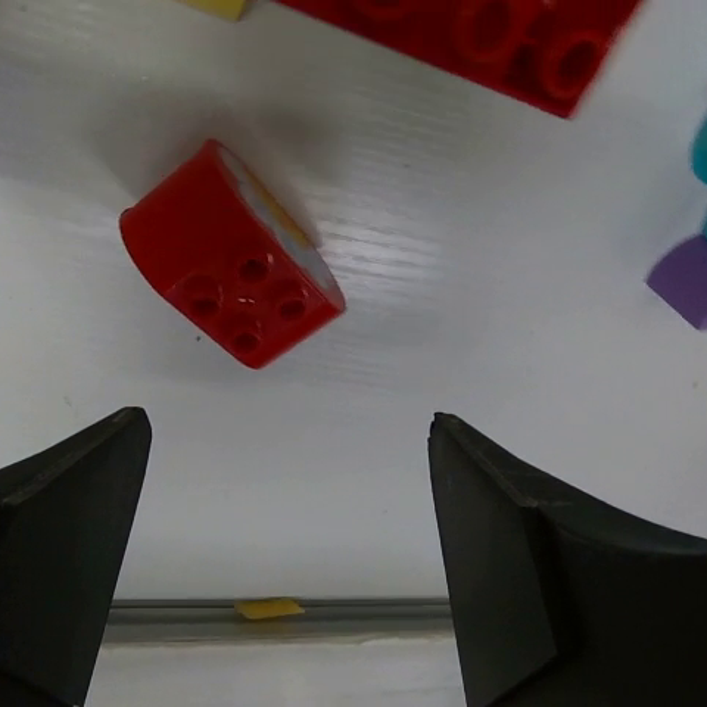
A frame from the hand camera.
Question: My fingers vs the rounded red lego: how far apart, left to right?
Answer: left: 13 mm

